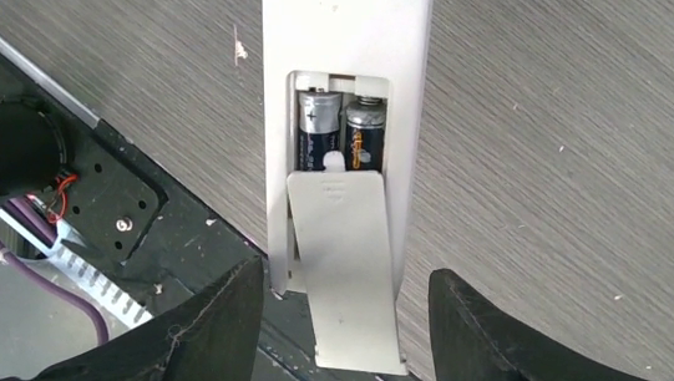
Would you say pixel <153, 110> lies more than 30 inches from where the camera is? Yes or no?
No.
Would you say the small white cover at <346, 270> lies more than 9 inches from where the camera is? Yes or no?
No.
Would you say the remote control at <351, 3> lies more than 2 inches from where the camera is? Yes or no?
Yes.
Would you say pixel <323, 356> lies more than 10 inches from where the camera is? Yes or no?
No.
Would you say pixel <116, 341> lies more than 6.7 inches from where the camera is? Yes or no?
No.
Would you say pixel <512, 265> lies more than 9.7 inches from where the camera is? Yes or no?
Yes.
